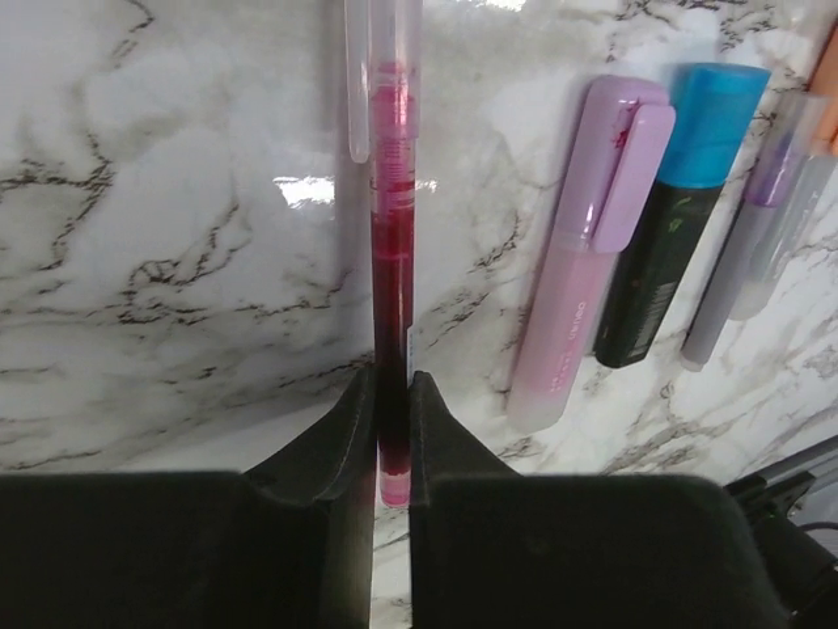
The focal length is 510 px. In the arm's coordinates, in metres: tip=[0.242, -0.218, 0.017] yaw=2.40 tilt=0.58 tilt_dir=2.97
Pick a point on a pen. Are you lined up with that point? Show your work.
Pen: pixel (626, 121)
Where the gripper would land: (389, 371)
Gap right in the picture ≈ 0.062 m
Gap up in the picture ≈ 0.069 m
Picture right, in the arm's axes = (cos(yaw), sin(yaw)) = (cos(2.40), sin(2.40)) = (-0.737, 0.675)
Picture up, in the arm's axes = (-sin(yaw), cos(yaw)) = (-0.675, -0.737)
Move = gap right · picture right + gap up · picture up = 0.062 · (-0.737, 0.675) + 0.069 · (-0.675, -0.737) = (-0.092, -0.009) m
Target = tip + move = (0.242, -0.218) + (-0.092, -0.009) = (0.150, -0.227) m
Distance to move = √((-0.092)² + (-0.009)²) = 0.092 m
Lined up (within 0.02 m)? 0.092 ≥ 0.02, so no
